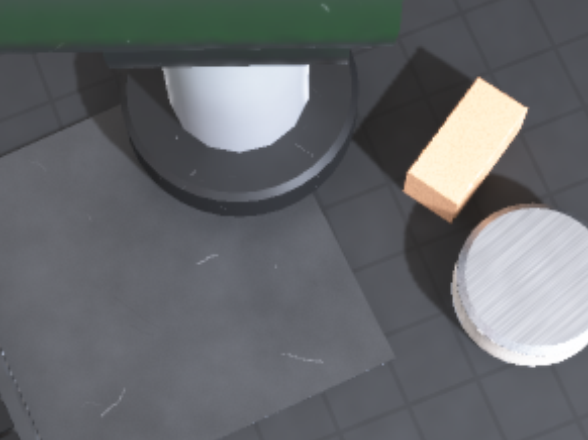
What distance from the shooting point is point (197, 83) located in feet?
2.477

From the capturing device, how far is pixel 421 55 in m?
0.896

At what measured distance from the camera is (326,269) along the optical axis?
85.5 centimetres

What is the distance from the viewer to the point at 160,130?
84.3 cm

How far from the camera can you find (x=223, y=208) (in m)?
0.848

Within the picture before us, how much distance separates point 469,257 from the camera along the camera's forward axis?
0.823 m
